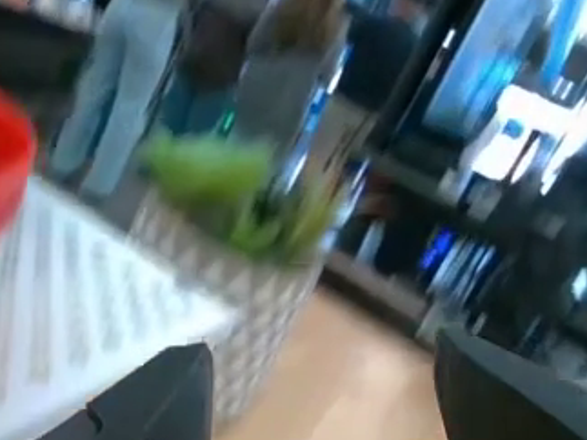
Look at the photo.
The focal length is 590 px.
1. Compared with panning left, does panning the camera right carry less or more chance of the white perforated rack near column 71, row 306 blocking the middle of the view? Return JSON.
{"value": "less"}
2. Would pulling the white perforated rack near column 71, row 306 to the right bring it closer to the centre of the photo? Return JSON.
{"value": "yes"}
